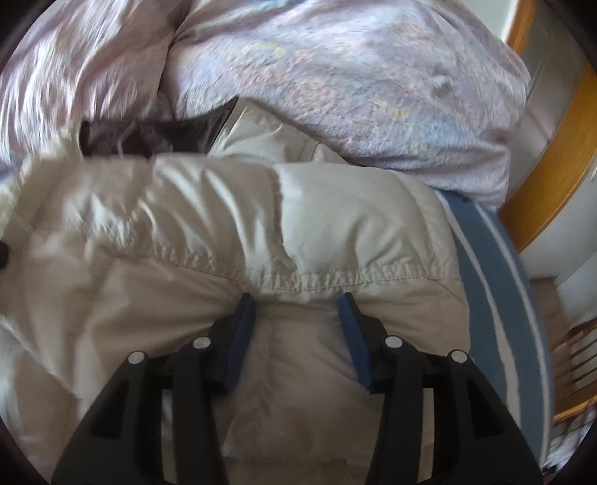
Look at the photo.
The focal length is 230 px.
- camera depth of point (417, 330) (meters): 0.112
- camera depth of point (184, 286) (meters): 0.102
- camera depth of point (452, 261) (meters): 0.131
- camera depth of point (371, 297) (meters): 0.124
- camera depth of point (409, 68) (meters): 0.164
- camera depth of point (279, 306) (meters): 0.119
